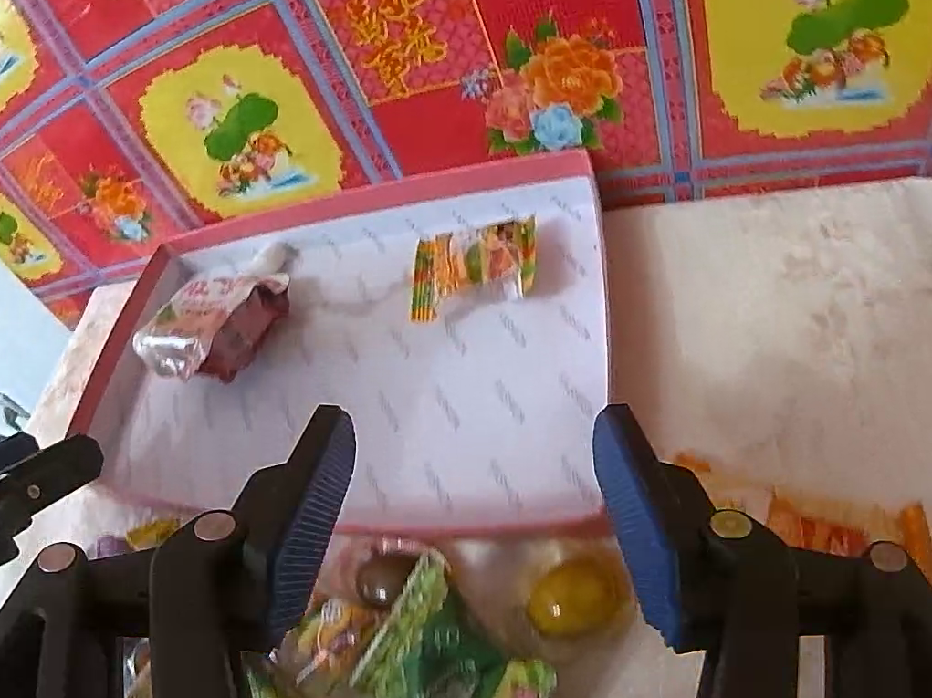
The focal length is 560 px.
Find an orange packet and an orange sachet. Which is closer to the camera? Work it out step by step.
Orange packet: at (823, 536), depth ≈ 12.4 cm
Orange sachet: at (476, 267), depth ≈ 23.9 cm
Depths: 12.4 < 23.9
Closer: orange packet
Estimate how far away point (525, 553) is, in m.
0.173
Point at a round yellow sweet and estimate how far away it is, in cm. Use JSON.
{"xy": [572, 596], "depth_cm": 14.5}
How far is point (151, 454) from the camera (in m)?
0.251
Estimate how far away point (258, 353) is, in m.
0.275
